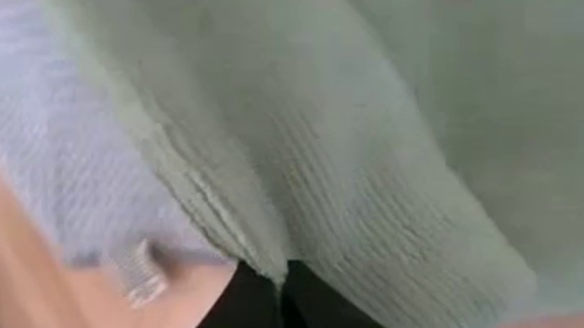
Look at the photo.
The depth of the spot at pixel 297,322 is 3.3 inches.
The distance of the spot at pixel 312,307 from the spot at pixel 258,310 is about 0.3 inches.
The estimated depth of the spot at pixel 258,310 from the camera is 3.1 inches.
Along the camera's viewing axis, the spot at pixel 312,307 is 3.3 inches out.
